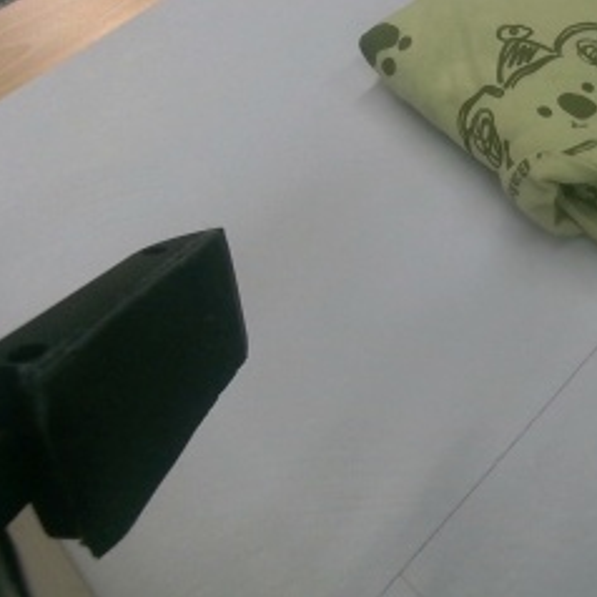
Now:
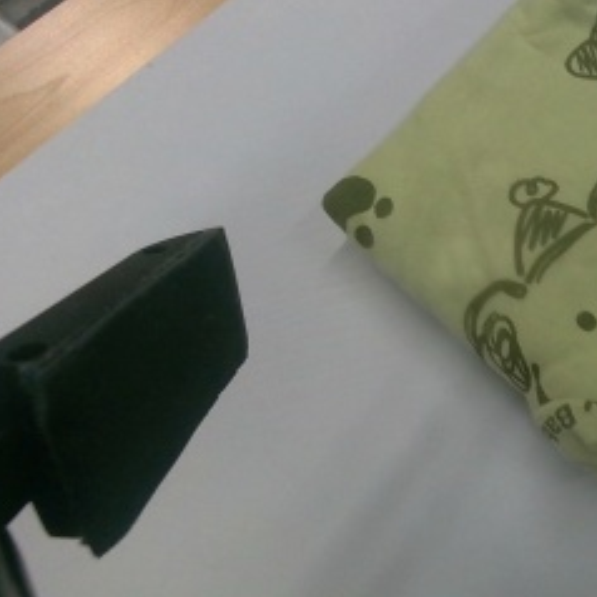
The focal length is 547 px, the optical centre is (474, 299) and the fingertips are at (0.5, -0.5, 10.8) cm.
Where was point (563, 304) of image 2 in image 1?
[528, 101]
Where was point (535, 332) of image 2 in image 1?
[507, 117]
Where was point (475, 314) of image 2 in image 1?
[466, 112]
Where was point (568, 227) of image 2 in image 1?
[537, 56]
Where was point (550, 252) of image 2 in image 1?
[523, 70]
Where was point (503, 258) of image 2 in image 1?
[489, 73]
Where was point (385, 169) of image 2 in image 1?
[408, 17]
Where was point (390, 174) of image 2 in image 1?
[411, 20]
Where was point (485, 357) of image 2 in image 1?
[471, 146]
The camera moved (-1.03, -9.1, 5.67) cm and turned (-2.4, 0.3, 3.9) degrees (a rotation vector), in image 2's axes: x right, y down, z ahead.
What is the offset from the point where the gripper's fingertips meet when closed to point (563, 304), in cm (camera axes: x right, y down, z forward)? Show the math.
Same point in image 1: (528, 101)
Lens distortion: small
With the camera's turn undone = (528, 101) rotated by (2.4, -0.3, -3.9) degrees = (511, 72)
Disparity in y = 72 − 304 = -232 px
Pixels from centre = 72 − 299 = -227 px
Depth = (focal length × move down − pixels from centre × move ahead) ÷ disparity = (547 × (-9.1) − (-227) × 5.67) ÷ (-232) = (-4977.7 − (-1287.09)) ÷ (-232) = -3690.61 ÷ (-232) = 15.9 cm
Right of the camera = (x − centre x) × depth ÷ focal length = (563 − 474) × 15.9 ÷ 547 = 2.6 cm
Down from the camera = (y − centre y) × depth ÷ focal length = (304 − 299) × 15.9 ÷ 547 = 0.1 cm
From the fingertips = (right, down, depth) − fingertips = (2.6, 0.1, 15.9) − (0.5, -0.5, 10.8) = (2.1, 0.6, 5.1) cm
Between the fingers? no
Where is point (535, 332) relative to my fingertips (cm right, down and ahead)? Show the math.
Same point in image 1: (507, 117)
Lens distortion: small
With the camera's turn undone = (507, 117) rotated by (2.4, -0.3, -3.9) degrees = (491, 89)
Disparity in y = 89 − 332 = -243 px
Pixels from centre = 89 − 299 = -210 px
Depth = (focal length × move down − pixels from centre × move ahead) ÷ disparity = (547 × (-9.1) − (-210) × 5.67) ÷ (-243) = (-4977.7 − (-1190.7)) ÷ (-243) = -3787 ÷ (-243) = 15.6 cm
Right of the camera = (x − centre x) × depth ÷ focal length = (535 − 474) × 15.6 ÷ 547 = 1.7 cm
Down from the camera = (y − centre y) × depth ÷ focal length = (332 − 299) × 15.6 ÷ 547 = 0.9 cm
From the fingertips = (right, down, depth) − fingertips = (1.7, 0.9, 15.6) − (0.5, -0.5, 10.8) = (1.2, 1.4, 4.8) cm
Between the fingers? no
